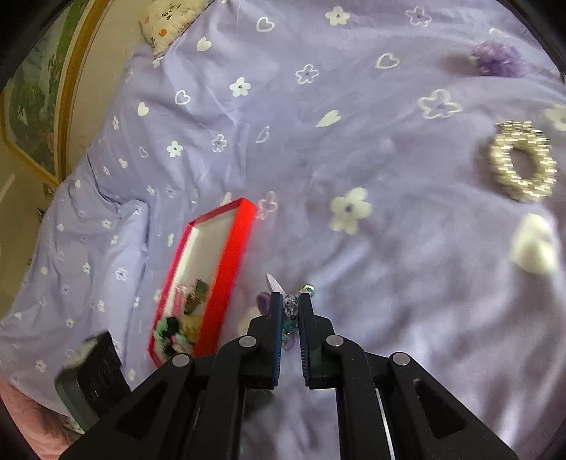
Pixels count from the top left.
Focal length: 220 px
camera to pixel (242, 127) distance pls
(Unit: centimeters)
=> 40 cm.
which is nearer, pixel (143, 180) or pixel (402, 238)
=> Pixel (402, 238).
Seen from the camera, which is farther off, pixel (271, 272) or pixel (413, 170)?
=> Pixel (271, 272).
How much distance lies between pixel (402, 157) and pixel (271, 272), point to point (centimeters)?
=> 16 cm.
Compare the depth of pixel (402, 157) and pixel (183, 221). Which is farther?
=> Pixel (183, 221).
How far is pixel (402, 238) to pixel (183, 221) (centimeters)?
=> 52 cm.
